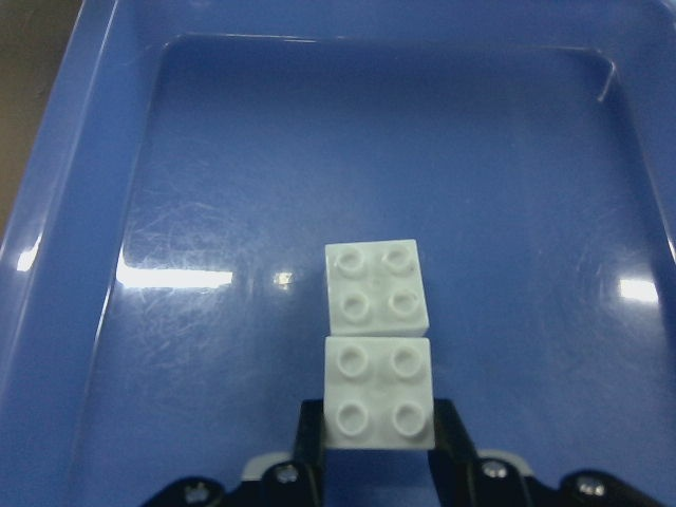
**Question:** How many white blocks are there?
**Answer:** Two white blocks

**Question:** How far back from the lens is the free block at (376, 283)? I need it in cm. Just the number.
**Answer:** 16.4

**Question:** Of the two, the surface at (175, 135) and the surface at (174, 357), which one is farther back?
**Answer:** surface at (175, 135)

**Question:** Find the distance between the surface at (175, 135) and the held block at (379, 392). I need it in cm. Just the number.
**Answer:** 14.3

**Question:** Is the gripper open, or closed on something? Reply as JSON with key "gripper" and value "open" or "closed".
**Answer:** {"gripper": "closed"}

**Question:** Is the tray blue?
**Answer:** Yes, the tray is blue.

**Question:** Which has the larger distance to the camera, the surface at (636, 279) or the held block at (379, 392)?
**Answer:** surface at (636, 279)

